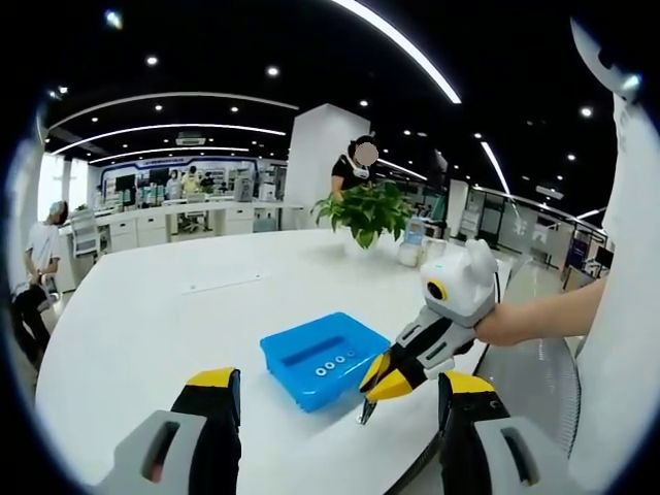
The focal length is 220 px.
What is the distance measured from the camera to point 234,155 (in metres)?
4.806

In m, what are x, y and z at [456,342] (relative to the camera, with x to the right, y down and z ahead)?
(0.115, 0.076, 0.190)

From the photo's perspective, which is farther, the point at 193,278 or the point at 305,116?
the point at 305,116

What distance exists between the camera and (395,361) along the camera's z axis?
0.224m

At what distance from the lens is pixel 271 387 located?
269 mm

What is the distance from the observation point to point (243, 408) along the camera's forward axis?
8.70 inches

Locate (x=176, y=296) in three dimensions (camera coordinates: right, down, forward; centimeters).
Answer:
(-42.0, 7.2, 42.9)

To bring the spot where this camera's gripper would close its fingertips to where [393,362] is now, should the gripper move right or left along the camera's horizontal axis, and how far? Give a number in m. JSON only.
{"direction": "right", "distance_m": 0.053}

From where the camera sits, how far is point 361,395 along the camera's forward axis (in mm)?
278

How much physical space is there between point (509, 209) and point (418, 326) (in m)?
6.276

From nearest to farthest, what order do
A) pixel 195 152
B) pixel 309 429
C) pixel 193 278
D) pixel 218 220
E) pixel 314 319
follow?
pixel 309 429, pixel 314 319, pixel 193 278, pixel 218 220, pixel 195 152

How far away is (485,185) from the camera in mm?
4746

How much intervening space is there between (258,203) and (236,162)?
3426 millimetres

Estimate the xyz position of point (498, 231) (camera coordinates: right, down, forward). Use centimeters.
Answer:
(423.2, -99.1, 476.3)

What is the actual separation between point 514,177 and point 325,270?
5.472 metres

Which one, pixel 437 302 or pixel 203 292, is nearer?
pixel 437 302

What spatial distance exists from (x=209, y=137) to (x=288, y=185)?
3237 mm

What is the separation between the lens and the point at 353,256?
934 millimetres

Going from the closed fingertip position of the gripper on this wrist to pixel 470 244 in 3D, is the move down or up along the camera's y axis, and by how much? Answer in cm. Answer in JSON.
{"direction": "up", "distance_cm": 8.2}

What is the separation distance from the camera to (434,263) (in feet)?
0.703

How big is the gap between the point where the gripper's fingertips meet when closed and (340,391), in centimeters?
19.4

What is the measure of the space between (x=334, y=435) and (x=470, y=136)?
4.328m

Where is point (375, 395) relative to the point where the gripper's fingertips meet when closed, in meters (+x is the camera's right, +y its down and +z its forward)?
(0.031, 0.074, 0.081)

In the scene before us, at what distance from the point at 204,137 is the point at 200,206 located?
3.582m

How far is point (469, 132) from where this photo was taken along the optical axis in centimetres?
272.7

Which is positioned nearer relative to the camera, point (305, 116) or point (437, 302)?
point (437, 302)

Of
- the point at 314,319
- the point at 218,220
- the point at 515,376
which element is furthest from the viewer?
the point at 218,220
